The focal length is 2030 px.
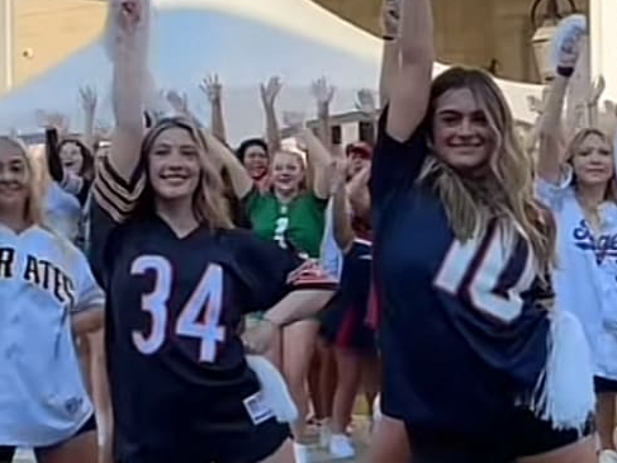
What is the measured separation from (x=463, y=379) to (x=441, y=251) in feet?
1.03

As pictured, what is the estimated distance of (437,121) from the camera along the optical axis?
5.05m

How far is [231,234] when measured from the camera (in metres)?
5.66

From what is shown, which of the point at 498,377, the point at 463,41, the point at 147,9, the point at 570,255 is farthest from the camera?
the point at 463,41

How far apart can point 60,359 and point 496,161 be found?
5.74 feet

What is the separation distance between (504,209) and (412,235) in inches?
10.1

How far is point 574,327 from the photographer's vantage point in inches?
203

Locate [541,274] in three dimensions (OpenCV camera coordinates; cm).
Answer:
(58, 11, 507)

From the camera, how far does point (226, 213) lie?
5.70 m

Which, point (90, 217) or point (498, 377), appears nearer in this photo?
point (498, 377)

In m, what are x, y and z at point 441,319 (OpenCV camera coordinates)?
(0.32, 0.21, 4.88)

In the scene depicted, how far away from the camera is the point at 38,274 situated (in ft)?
20.5

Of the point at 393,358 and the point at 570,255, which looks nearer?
the point at 393,358

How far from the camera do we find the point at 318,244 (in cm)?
1181

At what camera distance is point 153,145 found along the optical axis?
5587mm

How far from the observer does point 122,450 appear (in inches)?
219

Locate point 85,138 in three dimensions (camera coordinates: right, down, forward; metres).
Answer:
(-1.39, -0.58, 12.75)

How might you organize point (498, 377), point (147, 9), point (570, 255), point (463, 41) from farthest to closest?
point (463, 41), point (570, 255), point (147, 9), point (498, 377)

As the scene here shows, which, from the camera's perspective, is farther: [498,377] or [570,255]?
[570,255]

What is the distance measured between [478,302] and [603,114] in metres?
5.63

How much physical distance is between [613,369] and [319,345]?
322 centimetres

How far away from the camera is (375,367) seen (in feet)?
40.4

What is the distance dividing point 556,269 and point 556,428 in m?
0.56
